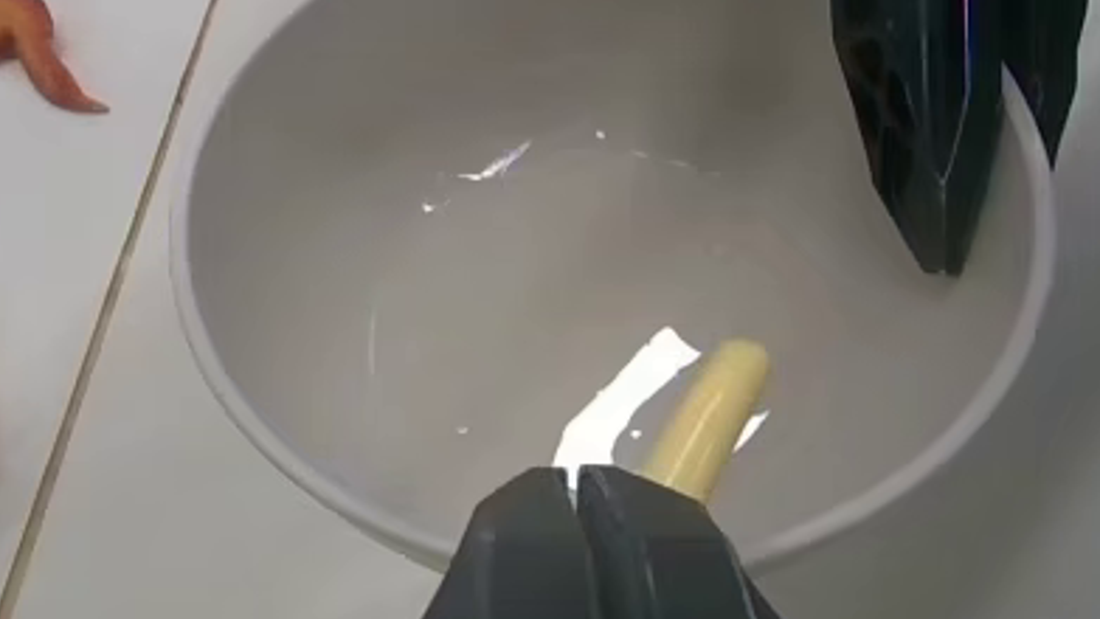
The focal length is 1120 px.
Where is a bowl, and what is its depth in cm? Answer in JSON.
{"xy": [541, 158], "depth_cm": 20.7}
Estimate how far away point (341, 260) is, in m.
0.190
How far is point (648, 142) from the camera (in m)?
0.206
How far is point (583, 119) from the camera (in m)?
0.205
